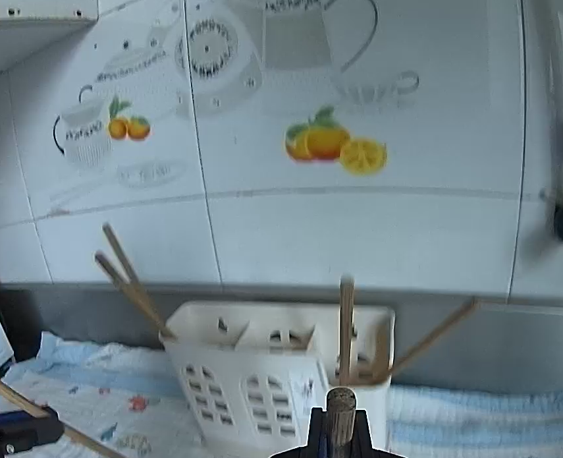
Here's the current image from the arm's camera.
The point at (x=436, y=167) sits 0.363 meters from the camera.
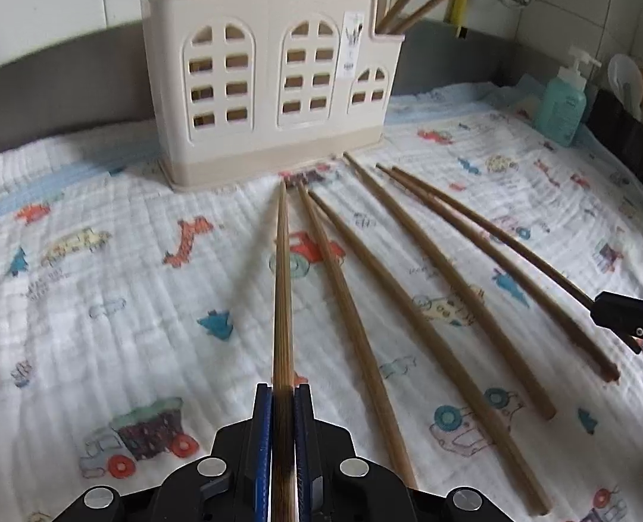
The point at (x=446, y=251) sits 0.226 meters from the camera.
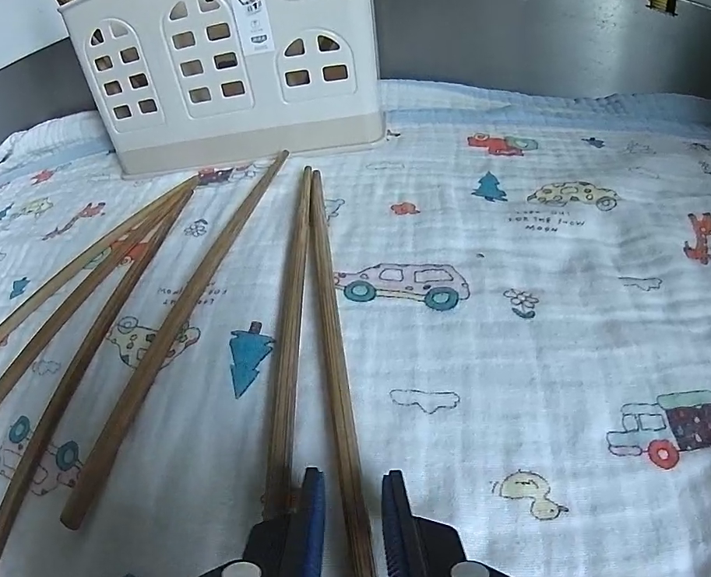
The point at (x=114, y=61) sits 0.254 meters from the camera.
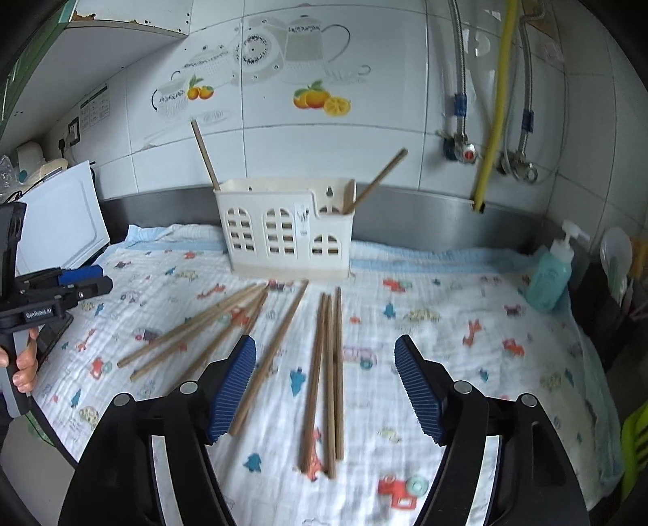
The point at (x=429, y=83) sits 0.301 meters from the camera.
